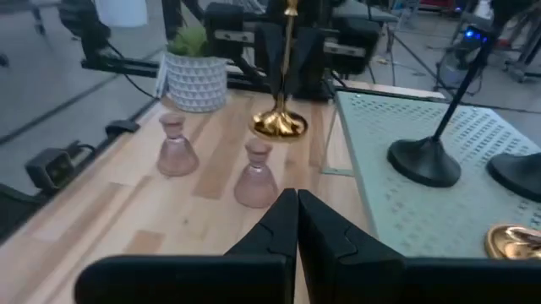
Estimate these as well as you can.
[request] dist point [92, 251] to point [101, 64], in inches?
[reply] About 24.3 in.
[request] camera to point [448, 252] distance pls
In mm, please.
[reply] About 191 mm.
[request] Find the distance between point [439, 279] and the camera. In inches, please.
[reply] About 1.4 in.
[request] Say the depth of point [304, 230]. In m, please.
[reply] About 0.084 m.
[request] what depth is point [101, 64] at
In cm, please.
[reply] About 75.6 cm.
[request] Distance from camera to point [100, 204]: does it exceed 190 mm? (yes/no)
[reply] Yes.
